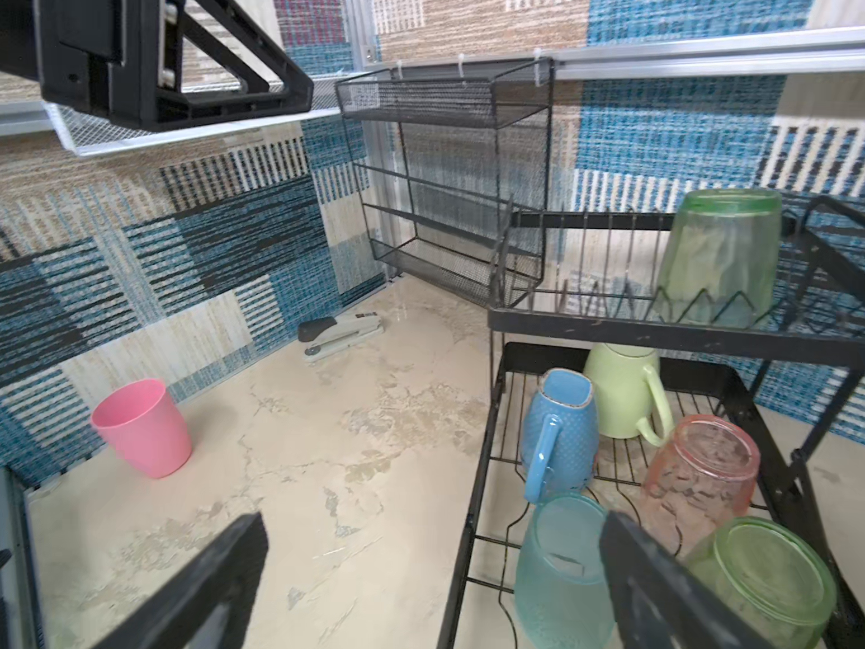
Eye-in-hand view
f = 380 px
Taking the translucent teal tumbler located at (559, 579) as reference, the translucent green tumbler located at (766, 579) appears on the right side in the photo.
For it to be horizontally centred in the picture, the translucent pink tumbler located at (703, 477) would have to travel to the left.
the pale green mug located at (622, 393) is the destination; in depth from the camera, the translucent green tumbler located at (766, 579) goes farther
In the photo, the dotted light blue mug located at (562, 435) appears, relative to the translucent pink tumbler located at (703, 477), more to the left.
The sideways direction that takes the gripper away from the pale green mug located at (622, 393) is left.
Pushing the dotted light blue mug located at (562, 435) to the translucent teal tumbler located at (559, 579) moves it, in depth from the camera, closer
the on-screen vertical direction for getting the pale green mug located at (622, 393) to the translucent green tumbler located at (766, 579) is down
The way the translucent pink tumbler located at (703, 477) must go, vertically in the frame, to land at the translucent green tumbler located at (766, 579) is down.
